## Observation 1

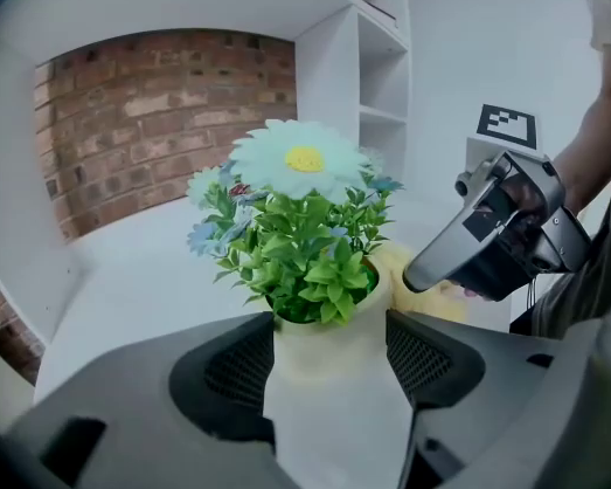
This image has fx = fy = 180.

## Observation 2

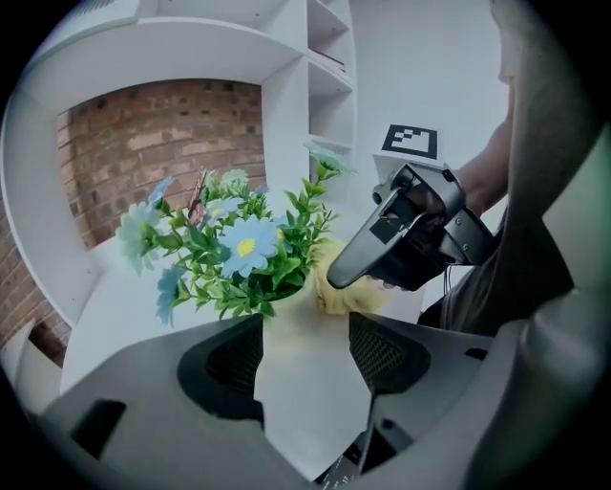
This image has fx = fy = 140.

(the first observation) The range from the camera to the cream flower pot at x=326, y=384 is 139 millimetres.
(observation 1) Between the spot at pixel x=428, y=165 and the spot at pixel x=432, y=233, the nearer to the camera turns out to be the spot at pixel x=432, y=233.
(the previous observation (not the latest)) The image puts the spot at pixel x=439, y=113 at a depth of 354 millimetres.
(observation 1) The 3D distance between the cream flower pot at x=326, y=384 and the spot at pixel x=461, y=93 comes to 710 millimetres.
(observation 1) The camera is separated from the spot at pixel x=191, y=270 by 316 millimetres.
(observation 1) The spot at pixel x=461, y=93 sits 274 millimetres from the camera.
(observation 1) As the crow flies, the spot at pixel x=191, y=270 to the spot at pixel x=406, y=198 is 619 millimetres.
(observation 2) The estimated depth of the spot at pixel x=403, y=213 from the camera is 107 millimetres.
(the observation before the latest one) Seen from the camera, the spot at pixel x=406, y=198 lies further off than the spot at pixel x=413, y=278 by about 385 millimetres.
